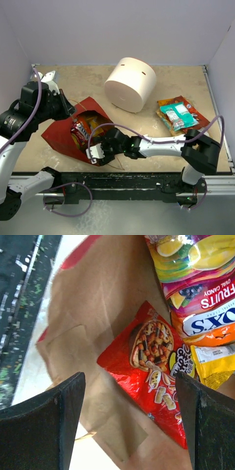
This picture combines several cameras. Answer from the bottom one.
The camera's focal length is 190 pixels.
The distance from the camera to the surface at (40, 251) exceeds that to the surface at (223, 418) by 12.9 cm.
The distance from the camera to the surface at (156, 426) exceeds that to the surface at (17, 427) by 14.4 cm.
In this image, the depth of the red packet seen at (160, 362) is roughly 20.2 cm.
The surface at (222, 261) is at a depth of 18.6 cm.
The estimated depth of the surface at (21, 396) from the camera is 19.8 cm.
